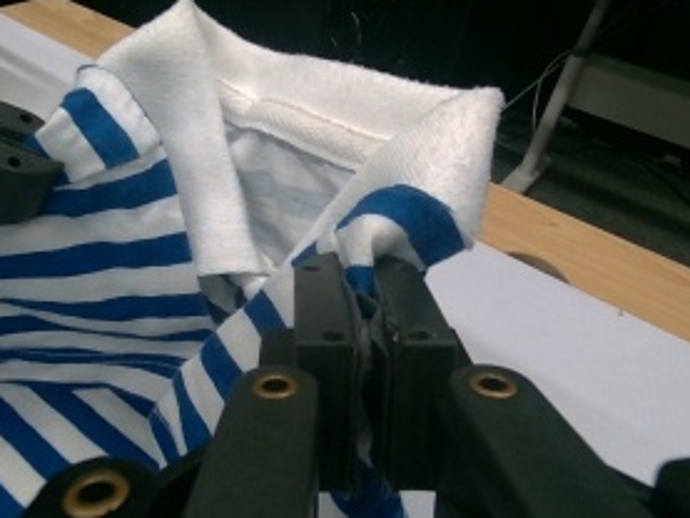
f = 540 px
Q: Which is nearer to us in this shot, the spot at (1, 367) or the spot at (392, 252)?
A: the spot at (392, 252)
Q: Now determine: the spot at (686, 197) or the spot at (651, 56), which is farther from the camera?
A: the spot at (686, 197)
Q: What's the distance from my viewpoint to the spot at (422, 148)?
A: 12.5 centimeters
